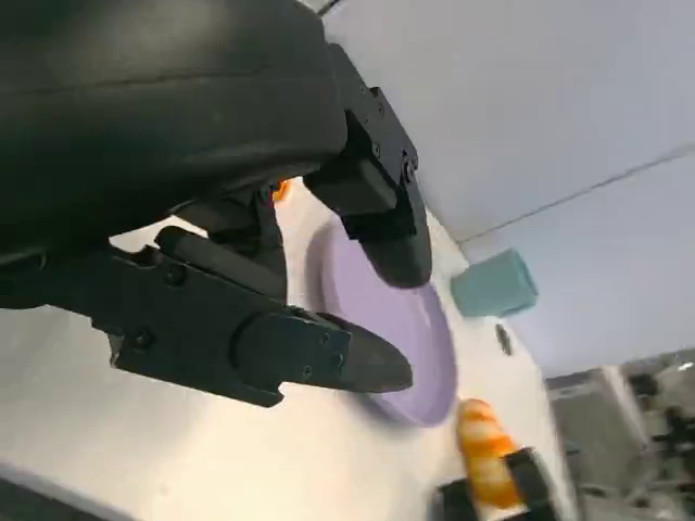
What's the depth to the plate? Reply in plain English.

I'd say 45.6 cm.

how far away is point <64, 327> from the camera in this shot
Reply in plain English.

That's 18.1 cm.

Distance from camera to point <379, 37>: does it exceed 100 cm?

no

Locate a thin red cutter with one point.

There isn't a thin red cutter in this view.

